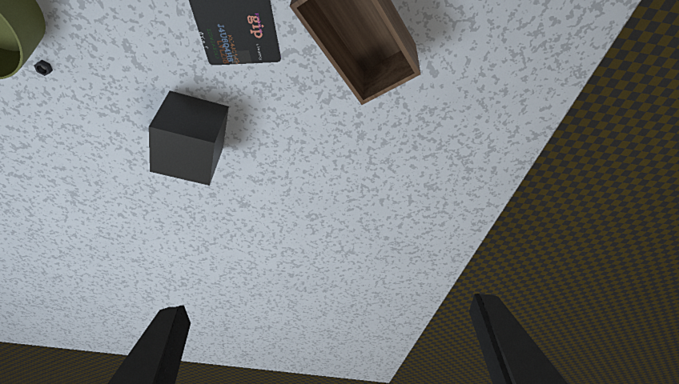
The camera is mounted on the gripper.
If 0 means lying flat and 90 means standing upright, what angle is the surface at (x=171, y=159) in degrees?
0
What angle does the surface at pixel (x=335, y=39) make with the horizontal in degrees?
90
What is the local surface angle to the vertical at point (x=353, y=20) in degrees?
90
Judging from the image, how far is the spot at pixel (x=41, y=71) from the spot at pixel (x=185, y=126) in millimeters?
120
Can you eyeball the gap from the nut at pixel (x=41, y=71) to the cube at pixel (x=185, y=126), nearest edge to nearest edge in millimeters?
86
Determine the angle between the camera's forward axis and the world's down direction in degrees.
46
